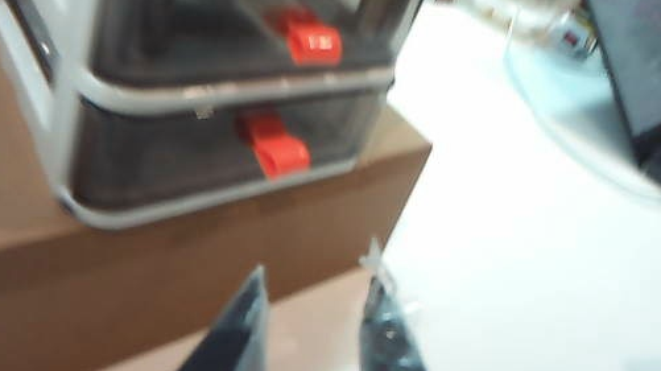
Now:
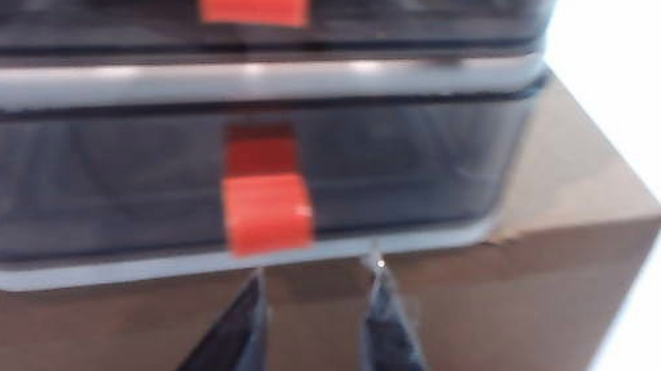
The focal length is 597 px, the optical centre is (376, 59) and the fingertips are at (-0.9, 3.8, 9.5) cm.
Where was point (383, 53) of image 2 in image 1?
[337, 71]
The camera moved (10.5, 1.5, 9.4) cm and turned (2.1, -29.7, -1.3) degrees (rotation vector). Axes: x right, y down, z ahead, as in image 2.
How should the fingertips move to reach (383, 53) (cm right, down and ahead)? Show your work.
Same point in image 1: (337, 71)
Lens distortion: small
With the camera's turn undone = (337, 71) rotated by (-2.1, 29.7, 1.3) degrees = (666, 99)
Shift in x = 666 - 383 = 283 px
Pixels from centre = 666 - 376 = 290 px
Depth = (focal length × move right - pixels from centre × move ahead) / shift = (597 × 10.5 - 290 × 9.4) / 283 = (6268.5 - 2726) / 283 = 3542.5 / 283 = 12.5 cm
Right of the camera = (x - centre x) × depth / focal length = (383 - 376) × 12.5 / 597 = 0.1 cm
Down from the camera = (y - centre y) × depth / focal length = (53 - 59) × 12.5 / 597 = -0.1 cm
Offset = (right, down, depth) - fingertips = (0.1, -0.1, 12.5) - (-0.9, 3.8, 9.5) = (1.0, -3.9, 3.0) cm
Would closing now pinch that exact spot? no
